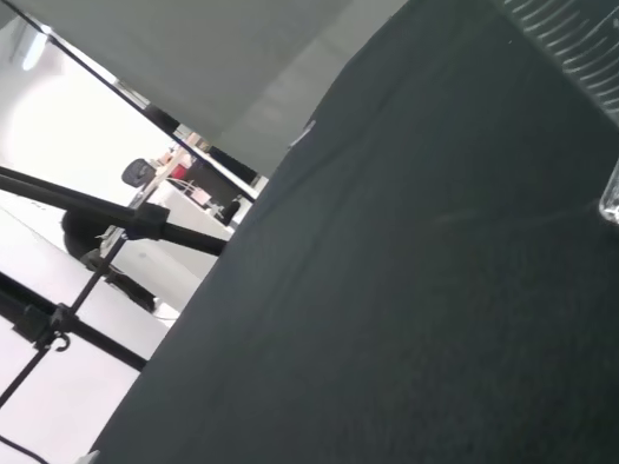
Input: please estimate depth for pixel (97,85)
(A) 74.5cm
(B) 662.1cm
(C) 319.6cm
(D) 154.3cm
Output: B
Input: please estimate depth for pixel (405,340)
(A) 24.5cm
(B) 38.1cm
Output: A
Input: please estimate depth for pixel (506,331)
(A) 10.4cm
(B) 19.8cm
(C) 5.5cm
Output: B
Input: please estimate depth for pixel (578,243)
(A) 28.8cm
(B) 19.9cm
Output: B
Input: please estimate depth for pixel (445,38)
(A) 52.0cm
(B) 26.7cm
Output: A
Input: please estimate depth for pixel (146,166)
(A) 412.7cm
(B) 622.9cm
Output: B
